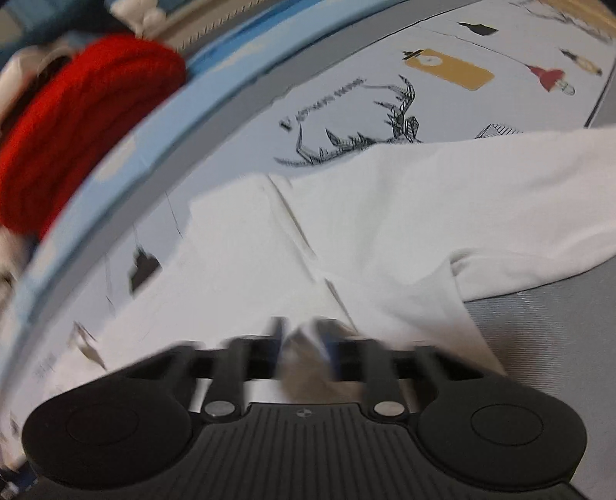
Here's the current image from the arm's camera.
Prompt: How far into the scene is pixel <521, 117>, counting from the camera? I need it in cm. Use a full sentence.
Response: Along the camera's viewing axis, pixel <521, 117> is 21.0 cm out.

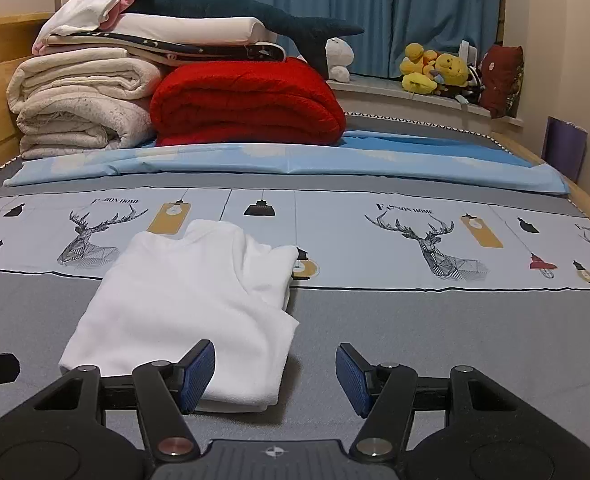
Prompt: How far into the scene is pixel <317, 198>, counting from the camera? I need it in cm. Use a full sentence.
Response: Along the camera's viewing axis, pixel <317, 198> is 70.3 cm out.

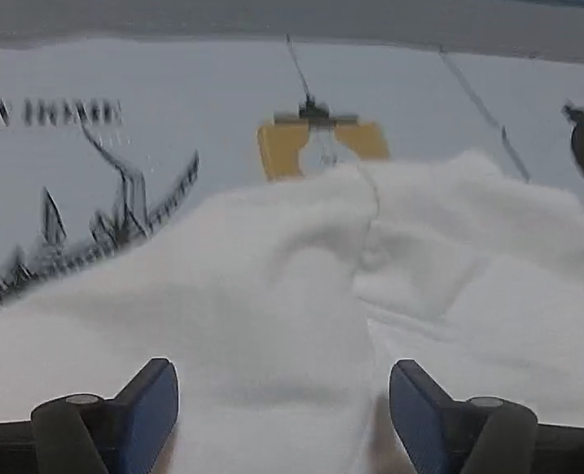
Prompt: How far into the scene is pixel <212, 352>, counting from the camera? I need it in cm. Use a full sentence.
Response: Along the camera's viewing axis, pixel <212, 352> is 13.9 cm out.

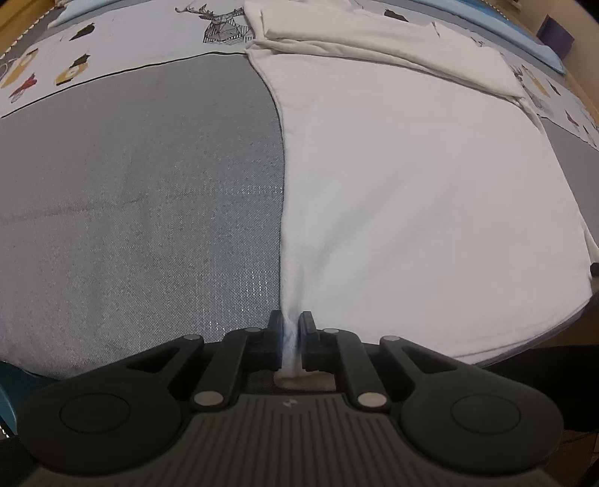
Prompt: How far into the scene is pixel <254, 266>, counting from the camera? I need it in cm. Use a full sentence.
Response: Along the camera's viewing axis, pixel <254, 266> is 17.9 cm out.

